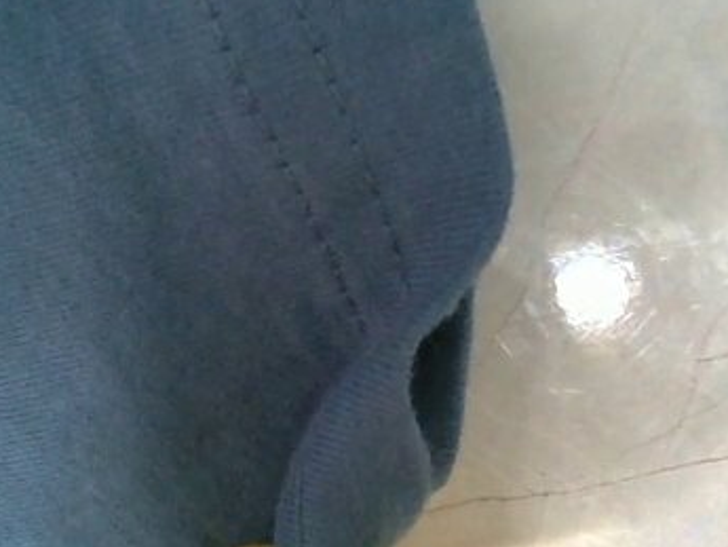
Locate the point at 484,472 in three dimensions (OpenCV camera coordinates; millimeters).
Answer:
(13, 21, 89)

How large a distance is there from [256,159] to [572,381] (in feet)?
0.13

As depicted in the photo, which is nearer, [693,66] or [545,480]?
[693,66]

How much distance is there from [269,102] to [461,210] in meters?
0.02

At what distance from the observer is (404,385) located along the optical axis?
0.08 meters

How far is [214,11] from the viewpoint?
0.211 feet

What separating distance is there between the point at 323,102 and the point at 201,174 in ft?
0.04

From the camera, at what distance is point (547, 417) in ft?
0.28

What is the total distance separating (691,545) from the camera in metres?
0.10

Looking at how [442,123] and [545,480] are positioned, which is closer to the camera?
[442,123]

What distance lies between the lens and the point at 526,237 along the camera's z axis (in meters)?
0.07

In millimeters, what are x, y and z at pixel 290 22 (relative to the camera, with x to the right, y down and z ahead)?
(-6, -20, 65)

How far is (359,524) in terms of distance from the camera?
0.08 m

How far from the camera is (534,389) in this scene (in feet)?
0.28

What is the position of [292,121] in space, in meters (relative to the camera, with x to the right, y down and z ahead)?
(-0.006, -0.013, 0.068)

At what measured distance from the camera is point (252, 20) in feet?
0.21

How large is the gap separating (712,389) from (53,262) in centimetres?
6.5

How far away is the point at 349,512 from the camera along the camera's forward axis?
0.08m

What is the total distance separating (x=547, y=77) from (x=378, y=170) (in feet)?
0.05

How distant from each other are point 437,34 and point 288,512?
1.73 inches
